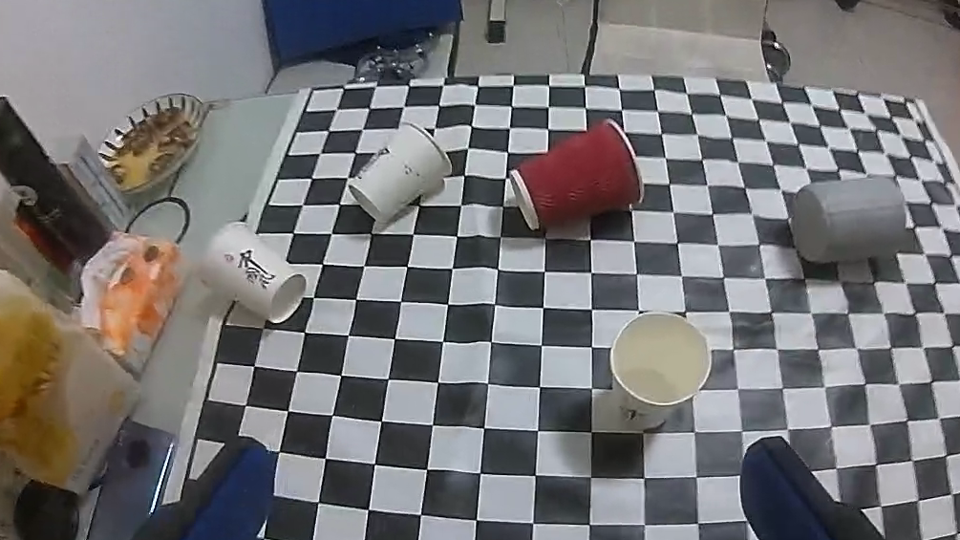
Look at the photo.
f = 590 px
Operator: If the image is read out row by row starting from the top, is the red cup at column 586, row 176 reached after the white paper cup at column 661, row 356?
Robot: no
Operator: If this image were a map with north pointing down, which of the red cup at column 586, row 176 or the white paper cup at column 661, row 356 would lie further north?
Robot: the white paper cup
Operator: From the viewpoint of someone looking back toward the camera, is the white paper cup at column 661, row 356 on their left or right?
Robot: left
